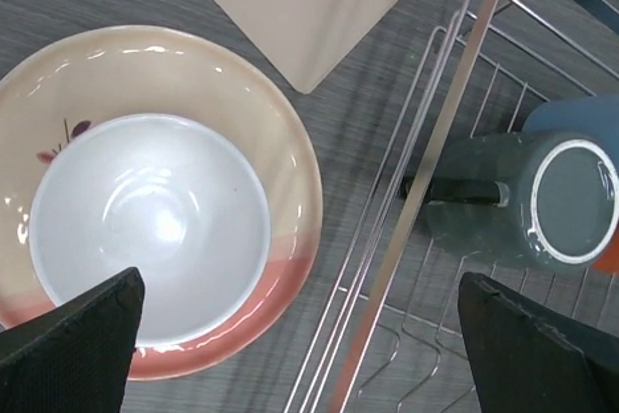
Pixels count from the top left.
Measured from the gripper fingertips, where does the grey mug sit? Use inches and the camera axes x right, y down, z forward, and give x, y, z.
(5.3, -0.9, 5.5)

